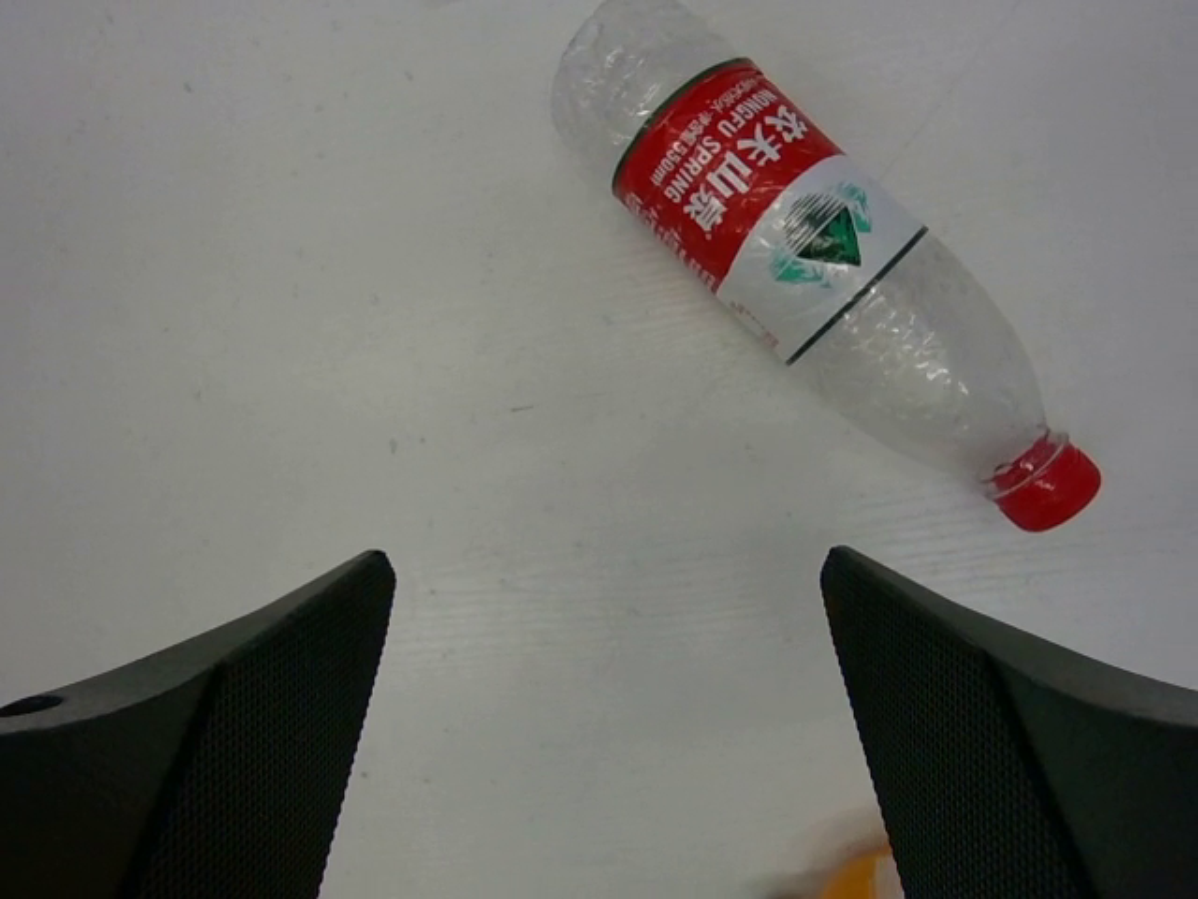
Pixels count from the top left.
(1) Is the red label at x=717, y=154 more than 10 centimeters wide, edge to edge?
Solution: No
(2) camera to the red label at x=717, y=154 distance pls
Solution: 230 millimeters
